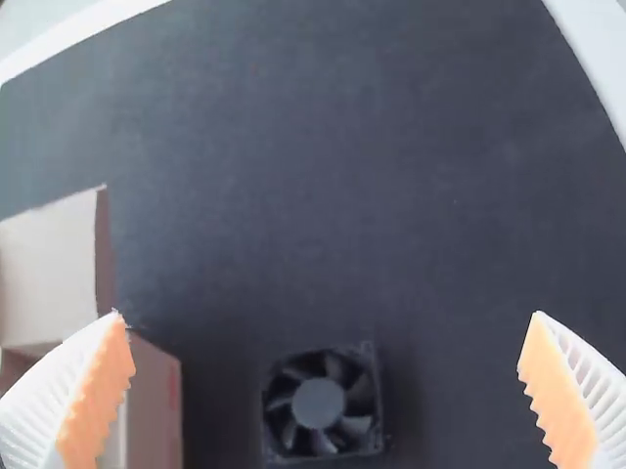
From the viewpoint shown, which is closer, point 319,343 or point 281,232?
point 319,343

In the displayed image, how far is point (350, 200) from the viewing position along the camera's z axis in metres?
0.506

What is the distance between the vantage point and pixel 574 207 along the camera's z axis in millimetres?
437

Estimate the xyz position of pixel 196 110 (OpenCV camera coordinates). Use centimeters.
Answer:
(-15.4, -16.8, 63.5)

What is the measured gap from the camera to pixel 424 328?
42.7 cm

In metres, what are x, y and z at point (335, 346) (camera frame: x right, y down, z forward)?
(0.013, 0.083, 0.440)

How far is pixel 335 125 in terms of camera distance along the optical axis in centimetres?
55.7

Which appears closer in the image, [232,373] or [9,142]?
[232,373]

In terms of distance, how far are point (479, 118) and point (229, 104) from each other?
29.6 cm

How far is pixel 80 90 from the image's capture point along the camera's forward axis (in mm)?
758

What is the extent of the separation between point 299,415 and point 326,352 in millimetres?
55

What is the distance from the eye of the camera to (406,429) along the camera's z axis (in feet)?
1.287

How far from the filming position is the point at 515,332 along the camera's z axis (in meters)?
0.403

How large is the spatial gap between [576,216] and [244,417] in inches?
13.38

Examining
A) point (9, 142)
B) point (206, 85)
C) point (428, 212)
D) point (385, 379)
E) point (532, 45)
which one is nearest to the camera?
point (385, 379)

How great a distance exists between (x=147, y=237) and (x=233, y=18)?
1.235 ft

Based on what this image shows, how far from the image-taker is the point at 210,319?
485 millimetres
